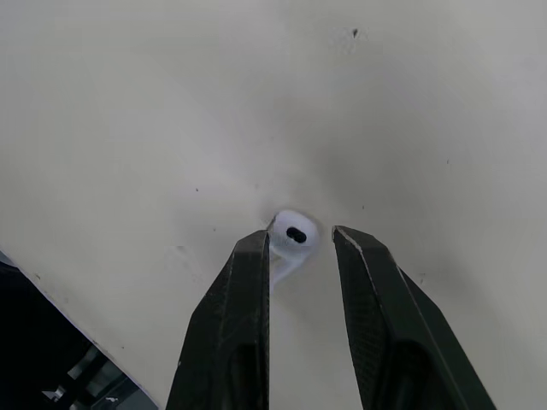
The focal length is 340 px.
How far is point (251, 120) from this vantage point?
0.106 meters

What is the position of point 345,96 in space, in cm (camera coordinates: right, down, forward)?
(2.1, -3.2, 9.8)

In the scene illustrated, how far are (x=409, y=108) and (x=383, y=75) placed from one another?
0.040ft

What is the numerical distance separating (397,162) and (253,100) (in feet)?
0.158

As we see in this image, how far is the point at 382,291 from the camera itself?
2.60 inches

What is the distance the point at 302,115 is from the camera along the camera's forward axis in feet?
0.336

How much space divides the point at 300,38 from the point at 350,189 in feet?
0.155

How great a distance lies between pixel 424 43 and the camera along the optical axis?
89 mm

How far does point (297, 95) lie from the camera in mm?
101

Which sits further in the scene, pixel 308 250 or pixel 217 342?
pixel 308 250

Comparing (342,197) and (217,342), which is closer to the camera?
(217,342)

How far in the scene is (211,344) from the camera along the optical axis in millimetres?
60

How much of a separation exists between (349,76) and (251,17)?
0.109 ft

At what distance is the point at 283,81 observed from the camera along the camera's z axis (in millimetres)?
100

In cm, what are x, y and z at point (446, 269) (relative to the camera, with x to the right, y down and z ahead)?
(5.6, 2.0, 10.7)

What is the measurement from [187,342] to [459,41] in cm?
9.8

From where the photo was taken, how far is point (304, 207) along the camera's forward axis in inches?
4.36

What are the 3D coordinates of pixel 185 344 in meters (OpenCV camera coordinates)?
(-0.016, 0.025, 0.061)

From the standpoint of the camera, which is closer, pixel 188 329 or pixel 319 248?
pixel 188 329

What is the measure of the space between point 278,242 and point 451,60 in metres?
0.073

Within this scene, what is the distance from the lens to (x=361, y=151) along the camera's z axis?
10.2 centimetres
